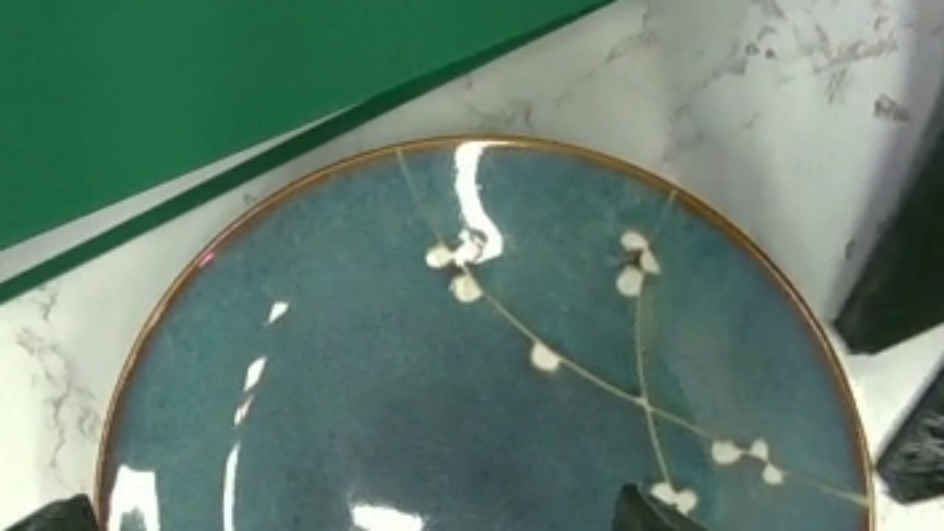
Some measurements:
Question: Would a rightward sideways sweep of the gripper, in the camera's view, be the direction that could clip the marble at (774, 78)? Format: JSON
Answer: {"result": "yes"}

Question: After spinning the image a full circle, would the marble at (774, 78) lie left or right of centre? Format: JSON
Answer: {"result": "right"}

